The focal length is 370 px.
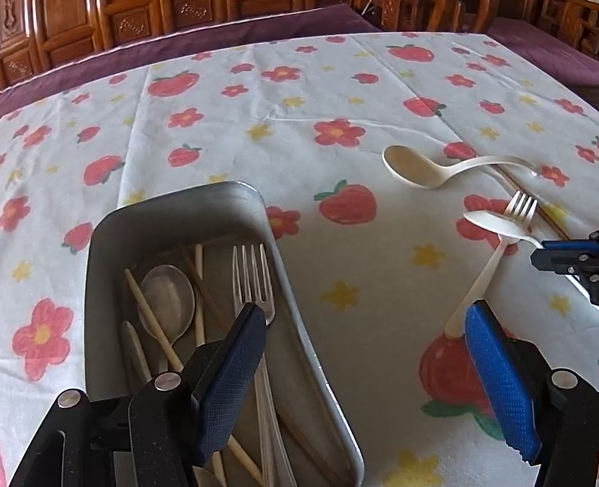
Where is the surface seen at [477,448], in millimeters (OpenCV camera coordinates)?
(96, 121, 169)

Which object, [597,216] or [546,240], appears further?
[597,216]

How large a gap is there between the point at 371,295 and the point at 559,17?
1521mm

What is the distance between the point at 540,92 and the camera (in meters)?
0.443

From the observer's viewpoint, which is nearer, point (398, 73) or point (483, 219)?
point (483, 219)

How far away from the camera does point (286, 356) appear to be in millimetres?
219

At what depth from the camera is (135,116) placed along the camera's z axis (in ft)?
1.381

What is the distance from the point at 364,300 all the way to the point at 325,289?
27 millimetres

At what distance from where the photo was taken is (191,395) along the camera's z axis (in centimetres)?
7.7

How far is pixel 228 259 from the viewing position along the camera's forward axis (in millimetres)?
265

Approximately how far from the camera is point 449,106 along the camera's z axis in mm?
404

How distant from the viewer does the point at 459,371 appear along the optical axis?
202 mm

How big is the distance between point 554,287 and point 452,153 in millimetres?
175

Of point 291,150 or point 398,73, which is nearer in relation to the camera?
point 291,150

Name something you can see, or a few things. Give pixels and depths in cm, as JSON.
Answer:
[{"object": "steel fork", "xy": [268, 425], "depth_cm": 18.2}, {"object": "metal tray", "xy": [177, 209], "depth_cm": 24.6}, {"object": "steel spoon", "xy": [168, 298], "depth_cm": 22.8}]

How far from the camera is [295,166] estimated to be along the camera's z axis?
336 mm

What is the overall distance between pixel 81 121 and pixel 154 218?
31.9cm

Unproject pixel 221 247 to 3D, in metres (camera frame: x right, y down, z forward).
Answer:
(-0.058, 0.004, 0.271)
